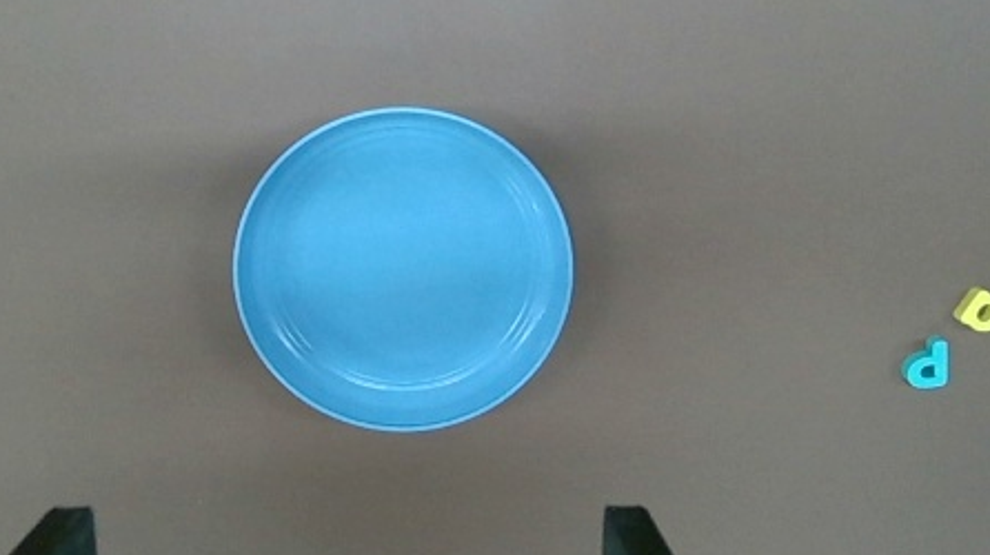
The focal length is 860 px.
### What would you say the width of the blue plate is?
196 mm

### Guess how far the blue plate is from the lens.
518 mm

